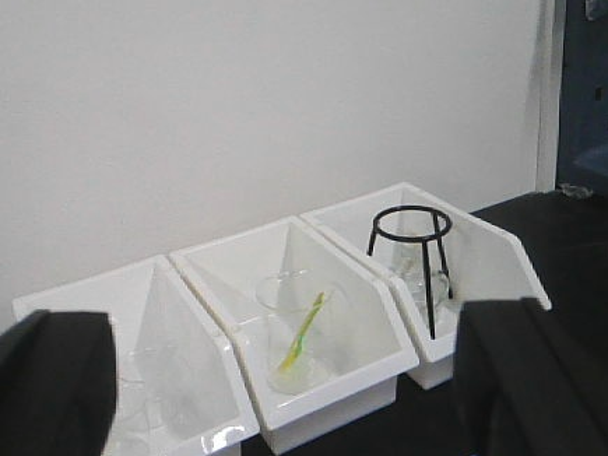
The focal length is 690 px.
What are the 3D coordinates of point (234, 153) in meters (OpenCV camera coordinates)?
(-0.081, -0.087, 0.800)

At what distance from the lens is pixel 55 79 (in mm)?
676

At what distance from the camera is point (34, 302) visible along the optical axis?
68.6cm

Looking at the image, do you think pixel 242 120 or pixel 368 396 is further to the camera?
pixel 242 120

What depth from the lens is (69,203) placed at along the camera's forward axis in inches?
28.71

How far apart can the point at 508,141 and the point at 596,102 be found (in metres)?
0.148

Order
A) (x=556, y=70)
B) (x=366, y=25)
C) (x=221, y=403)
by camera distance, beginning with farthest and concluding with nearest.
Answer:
(x=556, y=70)
(x=366, y=25)
(x=221, y=403)

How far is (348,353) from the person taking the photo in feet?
2.271

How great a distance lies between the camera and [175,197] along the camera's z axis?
0.786 m

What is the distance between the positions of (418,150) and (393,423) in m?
0.407

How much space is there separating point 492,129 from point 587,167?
0.510 ft

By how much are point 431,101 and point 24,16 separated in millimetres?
514

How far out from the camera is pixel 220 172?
0.801m

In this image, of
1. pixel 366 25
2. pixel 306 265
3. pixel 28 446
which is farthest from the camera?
pixel 366 25

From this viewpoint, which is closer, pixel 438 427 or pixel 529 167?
pixel 438 427

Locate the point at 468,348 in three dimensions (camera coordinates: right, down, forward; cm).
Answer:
(2.6, 1.9, 11.1)

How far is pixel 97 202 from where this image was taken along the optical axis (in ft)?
2.438

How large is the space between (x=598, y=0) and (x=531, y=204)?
30.0cm

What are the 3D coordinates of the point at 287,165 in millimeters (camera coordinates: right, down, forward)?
(-20, -76, 841)

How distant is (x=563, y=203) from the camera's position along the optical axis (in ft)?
3.349

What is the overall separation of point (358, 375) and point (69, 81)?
0.400m

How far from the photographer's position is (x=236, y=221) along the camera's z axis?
0.837m

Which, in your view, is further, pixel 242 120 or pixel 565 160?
pixel 565 160
